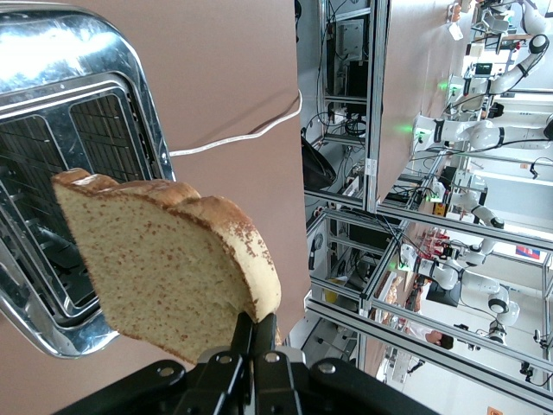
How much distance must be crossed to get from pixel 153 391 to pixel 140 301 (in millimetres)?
110

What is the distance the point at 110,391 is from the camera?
0.099 metres

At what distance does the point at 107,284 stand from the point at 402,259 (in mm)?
2355

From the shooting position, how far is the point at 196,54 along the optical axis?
51.1 centimetres

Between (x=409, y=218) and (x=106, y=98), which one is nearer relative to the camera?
(x=106, y=98)

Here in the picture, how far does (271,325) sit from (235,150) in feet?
1.716

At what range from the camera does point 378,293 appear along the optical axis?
206.9cm

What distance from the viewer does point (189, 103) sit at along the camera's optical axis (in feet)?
1.714

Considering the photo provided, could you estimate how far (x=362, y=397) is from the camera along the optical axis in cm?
9.4

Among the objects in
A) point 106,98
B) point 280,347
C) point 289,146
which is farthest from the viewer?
point 289,146

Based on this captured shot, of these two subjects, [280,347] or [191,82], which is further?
[191,82]

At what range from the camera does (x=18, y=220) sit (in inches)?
8.06

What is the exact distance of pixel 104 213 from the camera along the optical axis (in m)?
0.178

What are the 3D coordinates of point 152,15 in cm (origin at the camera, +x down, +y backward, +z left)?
(-25.6, -43.8, 16.7)

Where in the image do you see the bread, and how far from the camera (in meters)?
(165, 259), 0.170 meters

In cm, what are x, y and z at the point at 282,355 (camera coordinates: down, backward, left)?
(5.2, -11.9, -0.1)

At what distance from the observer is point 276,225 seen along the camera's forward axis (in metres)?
0.831

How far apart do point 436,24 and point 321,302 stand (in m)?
1.619
